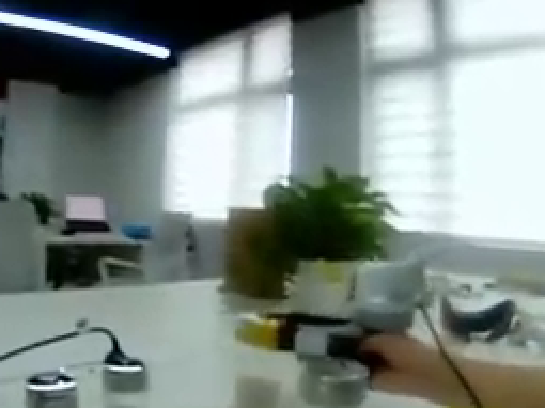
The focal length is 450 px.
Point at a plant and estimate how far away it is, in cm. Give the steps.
Pixel: (334, 218)
Edges: (271, 226), (391, 206)
Apparent span = sqrt((391 - 271)^2 + (226 - 206)^2) = 122 px
Physical span ≈ 32.5 cm
Distance = focal length * physical span / apparent span = 450 * 32.5 / 122 = 119.9 cm
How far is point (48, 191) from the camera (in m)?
5.11
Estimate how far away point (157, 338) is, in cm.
81.8
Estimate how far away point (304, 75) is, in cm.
321.9
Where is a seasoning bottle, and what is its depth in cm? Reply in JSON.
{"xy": [334, 385], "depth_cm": 30.6}
